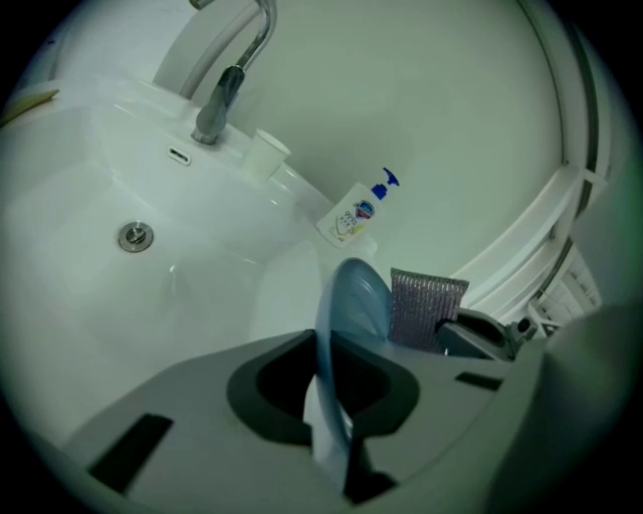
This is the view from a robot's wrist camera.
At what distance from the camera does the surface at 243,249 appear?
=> 284 mm or so.
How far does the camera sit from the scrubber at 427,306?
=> About 140 mm.
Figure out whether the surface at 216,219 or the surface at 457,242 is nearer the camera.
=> It looks like the surface at 216,219 is nearer.
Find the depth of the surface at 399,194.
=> About 488 mm from the camera.
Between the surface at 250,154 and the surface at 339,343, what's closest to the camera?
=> The surface at 339,343 is nearer.
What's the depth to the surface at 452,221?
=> About 568 mm.
